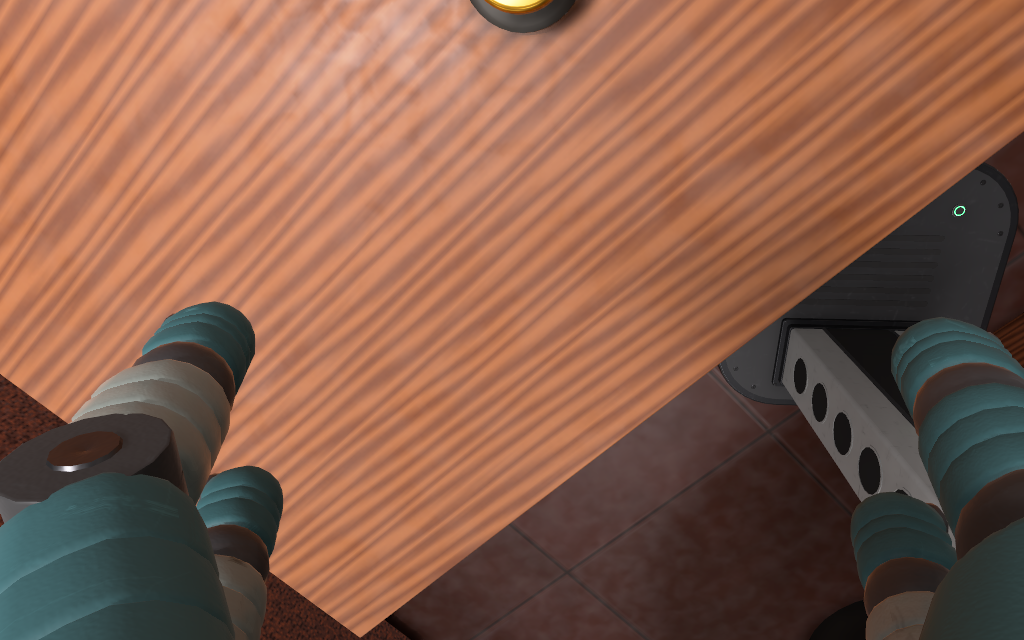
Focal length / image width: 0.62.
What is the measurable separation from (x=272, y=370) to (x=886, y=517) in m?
0.558

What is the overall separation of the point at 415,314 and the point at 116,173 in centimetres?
27.2

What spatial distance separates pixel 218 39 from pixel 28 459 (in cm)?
50.3

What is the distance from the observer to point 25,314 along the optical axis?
0.591 meters

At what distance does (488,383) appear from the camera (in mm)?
582

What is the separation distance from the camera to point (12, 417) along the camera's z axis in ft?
4.347

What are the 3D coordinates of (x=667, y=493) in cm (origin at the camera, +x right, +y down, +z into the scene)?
(37.1, 41.3, 152.5)

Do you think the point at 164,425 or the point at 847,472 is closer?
the point at 164,425

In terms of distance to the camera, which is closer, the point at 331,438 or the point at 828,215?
the point at 828,215

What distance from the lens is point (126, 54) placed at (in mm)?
495

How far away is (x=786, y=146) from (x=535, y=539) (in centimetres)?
132.3

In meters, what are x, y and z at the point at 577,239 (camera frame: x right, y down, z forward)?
(0.054, -0.066, 0.525)

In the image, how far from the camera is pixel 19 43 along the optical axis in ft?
1.633

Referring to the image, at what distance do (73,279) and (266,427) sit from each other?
214 mm

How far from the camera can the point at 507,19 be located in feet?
1.491

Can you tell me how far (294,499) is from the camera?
0.651 m

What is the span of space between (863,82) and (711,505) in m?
1.250

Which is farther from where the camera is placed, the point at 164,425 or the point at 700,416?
the point at 700,416

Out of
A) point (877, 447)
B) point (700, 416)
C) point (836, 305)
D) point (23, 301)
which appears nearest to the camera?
point (23, 301)

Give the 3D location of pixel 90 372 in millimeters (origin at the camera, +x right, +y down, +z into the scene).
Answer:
(-402, 50, 610)

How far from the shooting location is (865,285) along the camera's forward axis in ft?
3.429

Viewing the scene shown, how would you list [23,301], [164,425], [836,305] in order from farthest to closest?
[836,305]
[23,301]
[164,425]

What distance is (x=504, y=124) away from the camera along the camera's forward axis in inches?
19.45
